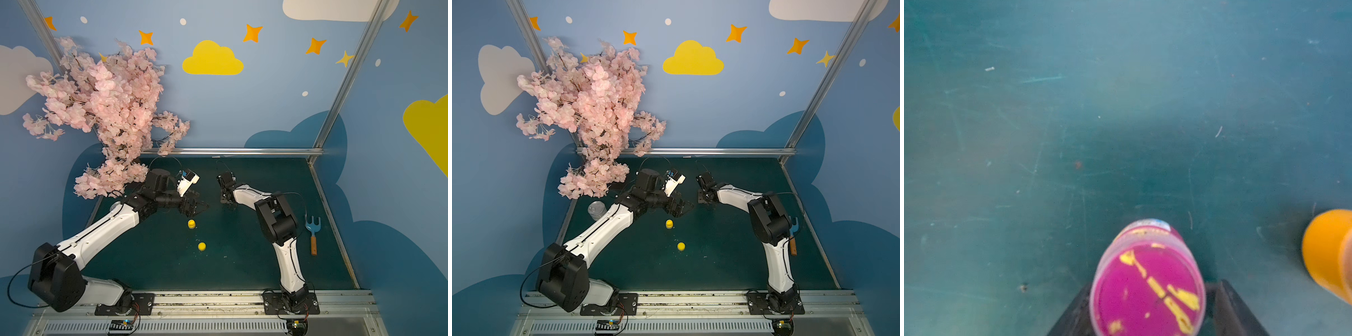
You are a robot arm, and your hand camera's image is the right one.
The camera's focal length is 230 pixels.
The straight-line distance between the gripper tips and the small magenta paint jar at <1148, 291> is 4.4 cm.
